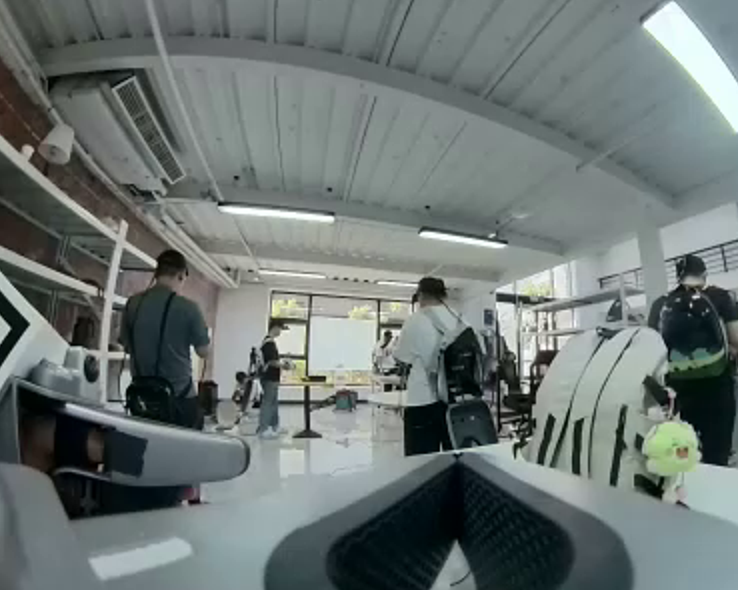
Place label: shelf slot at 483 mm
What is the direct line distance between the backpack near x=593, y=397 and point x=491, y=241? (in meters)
3.08
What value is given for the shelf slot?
483 mm
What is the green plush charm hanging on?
The white backpack
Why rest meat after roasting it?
Resting lets the juices settle so that less is lost when the meat is cut.
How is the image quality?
The image is a bit soft and grainy, with wide-angle distortion.
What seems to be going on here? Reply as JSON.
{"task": "unclear", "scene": "several people standing around a workshop-like room"}
